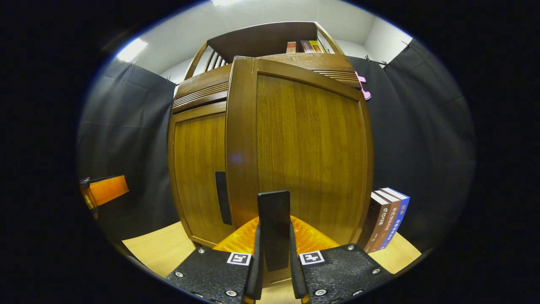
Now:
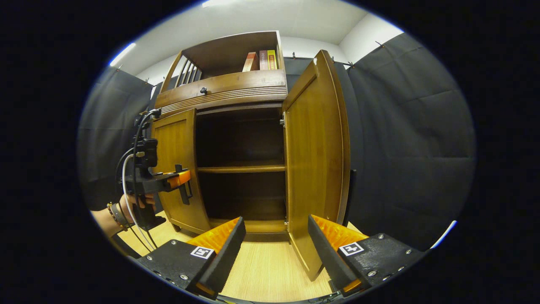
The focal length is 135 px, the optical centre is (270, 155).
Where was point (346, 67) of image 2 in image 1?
[382, 67]
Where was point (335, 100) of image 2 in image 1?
moved
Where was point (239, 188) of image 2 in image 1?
hidden
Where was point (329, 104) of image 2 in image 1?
moved
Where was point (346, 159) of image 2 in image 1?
moved
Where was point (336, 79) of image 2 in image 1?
moved
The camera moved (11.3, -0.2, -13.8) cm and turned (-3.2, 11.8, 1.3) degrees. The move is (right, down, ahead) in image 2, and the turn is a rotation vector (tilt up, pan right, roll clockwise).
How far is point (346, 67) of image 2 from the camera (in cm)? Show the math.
Match in image 1: (382, 67)
Lens distortion: too large to triangulate
Depth by eye ≈ 85.9 cm
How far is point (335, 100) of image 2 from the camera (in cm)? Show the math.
Match in image 1: it moved, so can't triangulate
Depth by eye ≈ 12.0 cm
